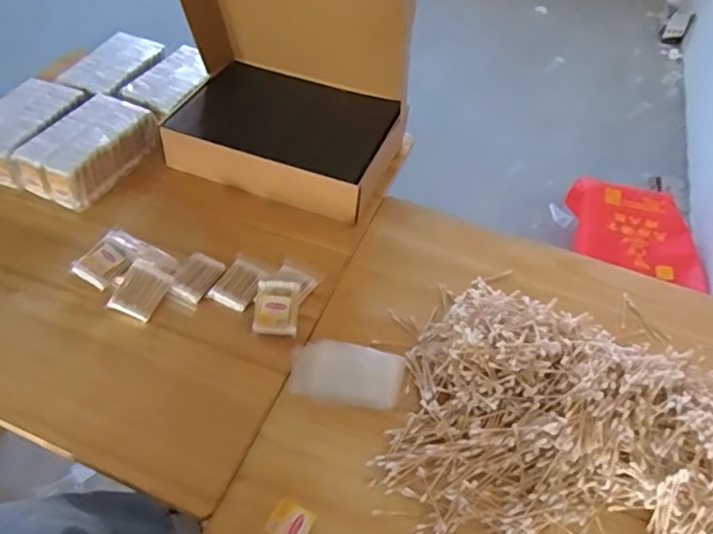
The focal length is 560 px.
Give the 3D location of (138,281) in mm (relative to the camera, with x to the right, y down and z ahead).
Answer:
(-295, 19, 742)

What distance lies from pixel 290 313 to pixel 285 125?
0.423m

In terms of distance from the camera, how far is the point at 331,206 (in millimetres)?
858

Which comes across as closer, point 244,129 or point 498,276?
point 498,276

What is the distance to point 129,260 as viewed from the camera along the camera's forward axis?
0.760 metres

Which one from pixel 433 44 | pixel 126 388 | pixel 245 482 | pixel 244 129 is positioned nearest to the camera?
pixel 245 482

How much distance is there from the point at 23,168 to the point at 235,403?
50.9 centimetres

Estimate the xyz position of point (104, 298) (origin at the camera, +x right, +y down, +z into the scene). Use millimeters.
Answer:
(-339, 43, 733)

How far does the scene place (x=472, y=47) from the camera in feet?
7.913

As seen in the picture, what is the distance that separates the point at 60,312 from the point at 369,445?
44.8cm

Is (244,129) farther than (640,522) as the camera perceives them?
Yes

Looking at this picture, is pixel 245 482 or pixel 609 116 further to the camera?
pixel 609 116

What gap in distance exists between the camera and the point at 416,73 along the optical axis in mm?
2081

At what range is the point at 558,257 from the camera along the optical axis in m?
0.885

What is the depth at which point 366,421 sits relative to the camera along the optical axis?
668 millimetres

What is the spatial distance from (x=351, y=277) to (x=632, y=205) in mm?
1062

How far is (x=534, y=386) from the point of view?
0.666m

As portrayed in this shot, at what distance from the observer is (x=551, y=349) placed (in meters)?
0.675

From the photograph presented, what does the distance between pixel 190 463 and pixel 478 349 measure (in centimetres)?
35.7

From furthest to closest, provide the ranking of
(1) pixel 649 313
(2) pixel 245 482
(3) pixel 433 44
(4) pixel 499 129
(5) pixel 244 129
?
1. (3) pixel 433 44
2. (4) pixel 499 129
3. (5) pixel 244 129
4. (1) pixel 649 313
5. (2) pixel 245 482

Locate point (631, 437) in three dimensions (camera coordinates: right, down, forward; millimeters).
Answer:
(300, 187, 633)

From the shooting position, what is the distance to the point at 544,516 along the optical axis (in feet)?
1.985

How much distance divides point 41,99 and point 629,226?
140.3cm
